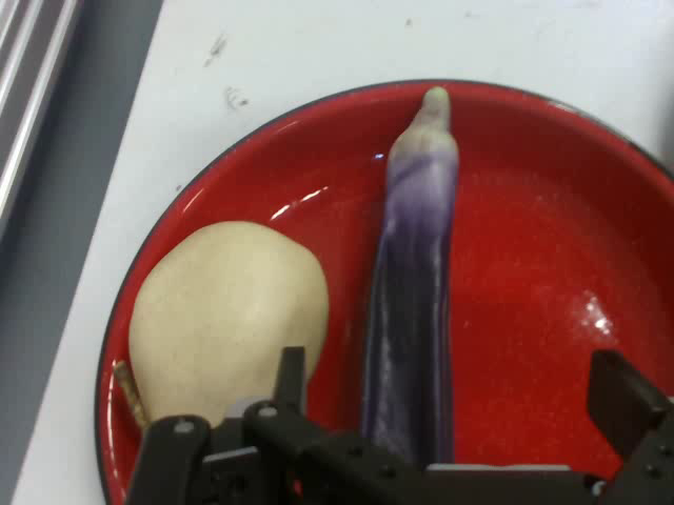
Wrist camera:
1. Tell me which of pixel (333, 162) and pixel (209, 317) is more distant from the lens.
pixel (333, 162)
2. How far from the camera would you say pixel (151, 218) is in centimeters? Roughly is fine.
32 cm
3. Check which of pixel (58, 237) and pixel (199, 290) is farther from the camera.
pixel (58, 237)
